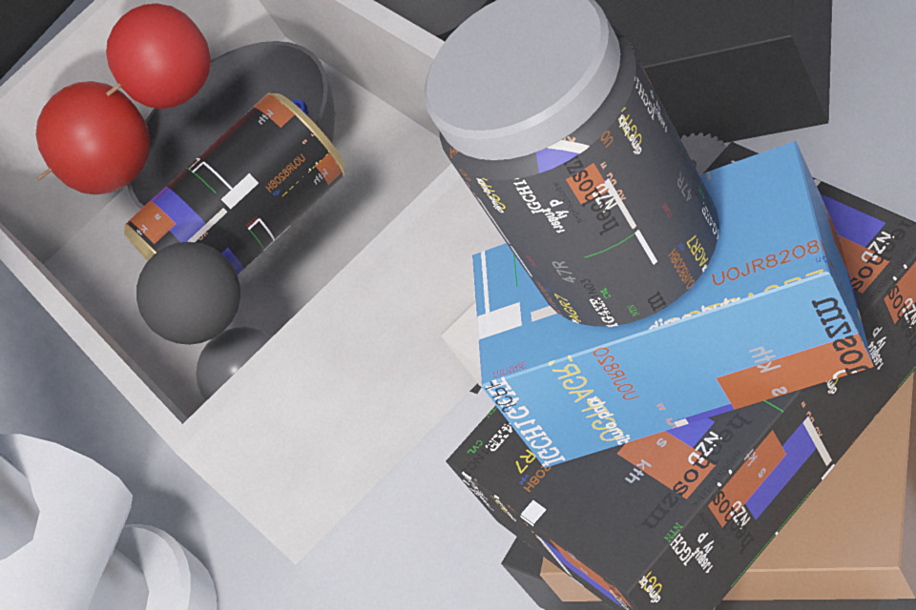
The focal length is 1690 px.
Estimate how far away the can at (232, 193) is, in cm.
97.4
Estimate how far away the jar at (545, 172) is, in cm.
58.8
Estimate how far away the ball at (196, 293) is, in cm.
90.2
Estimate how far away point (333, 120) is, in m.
1.068
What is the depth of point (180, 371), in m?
1.051
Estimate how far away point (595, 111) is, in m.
0.564
